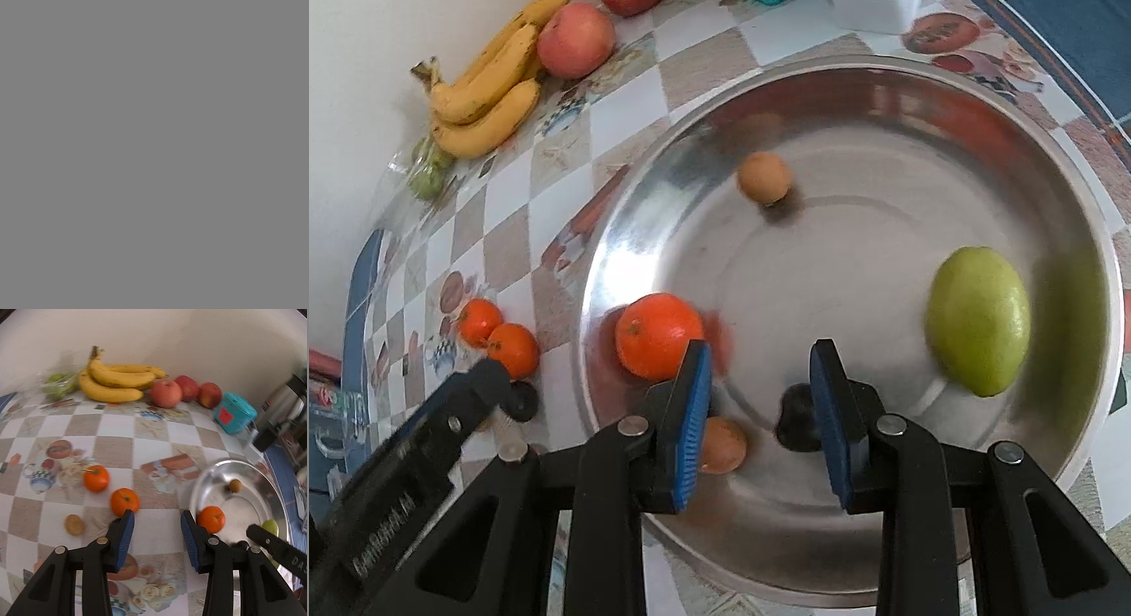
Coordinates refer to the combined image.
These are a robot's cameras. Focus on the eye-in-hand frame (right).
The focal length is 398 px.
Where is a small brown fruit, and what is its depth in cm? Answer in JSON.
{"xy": [764, 185], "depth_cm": 18.0}
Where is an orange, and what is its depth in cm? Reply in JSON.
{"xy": [659, 336], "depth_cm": 15.8}
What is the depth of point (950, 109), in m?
0.155
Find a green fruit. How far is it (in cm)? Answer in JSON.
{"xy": [980, 320], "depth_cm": 11.3}
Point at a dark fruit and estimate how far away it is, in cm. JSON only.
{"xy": [799, 417], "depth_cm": 13.6}
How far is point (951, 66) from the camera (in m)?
0.187
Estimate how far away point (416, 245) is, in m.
0.351
